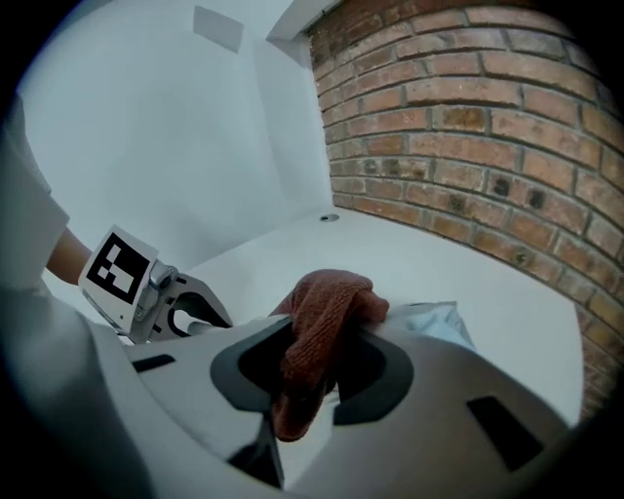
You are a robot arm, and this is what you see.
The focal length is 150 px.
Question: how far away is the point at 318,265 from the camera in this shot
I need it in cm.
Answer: It's roughly 30.3 cm from the lens.

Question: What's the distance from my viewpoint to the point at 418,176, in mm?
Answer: It's 290 mm away.

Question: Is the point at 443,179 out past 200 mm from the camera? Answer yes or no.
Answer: Yes

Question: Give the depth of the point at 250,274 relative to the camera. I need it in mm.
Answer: Depth: 314 mm.

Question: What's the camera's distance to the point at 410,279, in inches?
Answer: 8.9 in, roughly.

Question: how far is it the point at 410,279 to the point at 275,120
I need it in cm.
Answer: My estimate is 55.8 cm.

